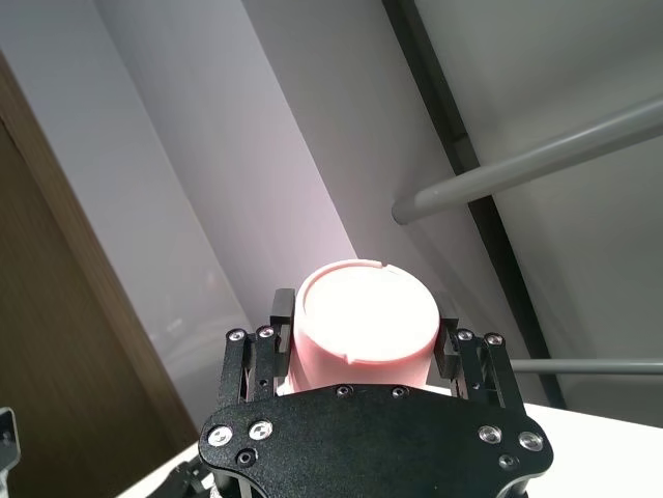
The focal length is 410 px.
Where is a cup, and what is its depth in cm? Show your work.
Pixel: (366, 311)
Edges: (293, 325), (439, 325)
Apparent size = 439 - 293 = 146 px
Actual size: about 5.4 cm
Depth = focal length * actual size / apparent size = 410 * 5.4 / 146 = 15.2 cm
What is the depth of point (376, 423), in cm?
10.7
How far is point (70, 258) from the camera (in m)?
0.922
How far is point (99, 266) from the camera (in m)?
0.942
